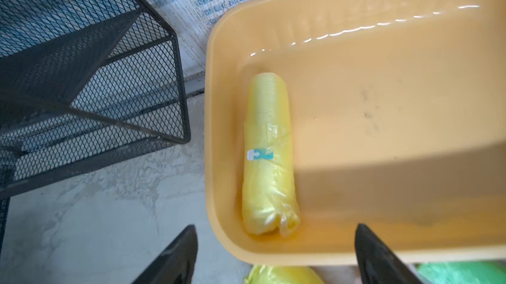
Q: To bring the green roll @ (x=478, y=282) to the yellow roll @ (x=269, y=195), is the motion to the right or to the left in the image?
A: left
Q: Pretend the robot grabs the yellow roll @ (x=269, y=195) and brings it to the orange storage box @ (x=422, y=53). Does the gripper carry it left or right in the frame?
A: right
Q: depth relative to the camera, the orange storage box @ (x=422, y=53) vs the green roll @ (x=478, y=282): farther or closer?
A: farther
Q: To reach the green roll @ (x=478, y=282) in this image, which way should the yellow roll @ (x=269, y=195) go vertically?
A: down
